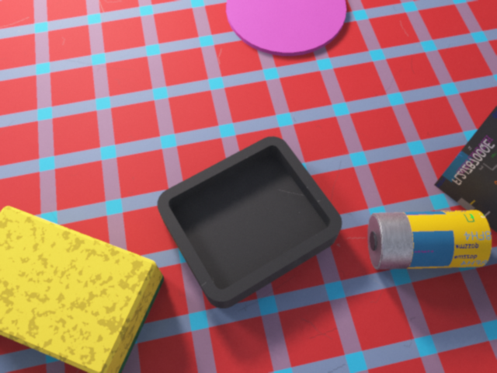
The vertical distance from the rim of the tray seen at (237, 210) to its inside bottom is 0.012 m.
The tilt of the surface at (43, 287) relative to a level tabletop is 0 degrees.
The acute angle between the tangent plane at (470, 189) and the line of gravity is 0 degrees.
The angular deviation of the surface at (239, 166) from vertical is 3 degrees.
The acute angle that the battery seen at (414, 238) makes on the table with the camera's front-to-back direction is 89 degrees.
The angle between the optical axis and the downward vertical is 26 degrees.
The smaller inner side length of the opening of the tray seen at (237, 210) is 0.065 m.
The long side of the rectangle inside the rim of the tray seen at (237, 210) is 0.078 m.
